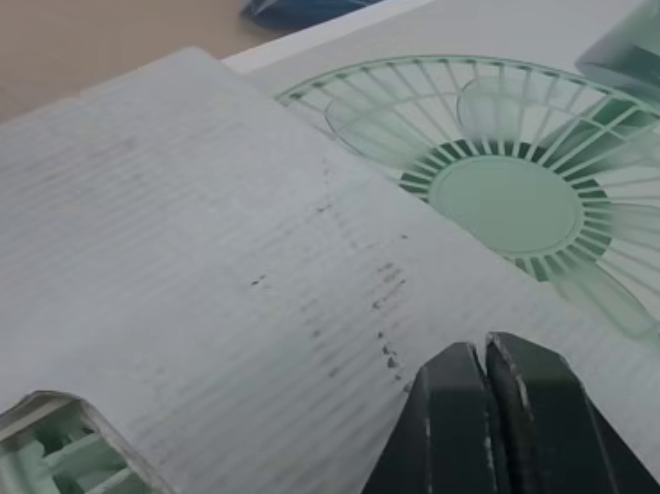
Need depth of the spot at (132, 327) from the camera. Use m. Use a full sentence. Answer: Relative to the camera, the spot at (132, 327) sits at a depth of 0.11 m.
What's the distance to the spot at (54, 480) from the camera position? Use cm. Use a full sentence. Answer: The camera is separated from the spot at (54, 480) by 10 cm.
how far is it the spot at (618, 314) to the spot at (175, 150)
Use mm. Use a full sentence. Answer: The Euclidean distance from the spot at (618, 314) to the spot at (175, 150) measures 90 mm.
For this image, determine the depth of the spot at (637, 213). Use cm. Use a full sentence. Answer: In camera coordinates, the spot at (637, 213) has a depth of 14 cm.
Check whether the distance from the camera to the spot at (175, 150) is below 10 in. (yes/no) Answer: yes
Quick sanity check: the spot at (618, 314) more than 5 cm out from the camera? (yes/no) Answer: yes
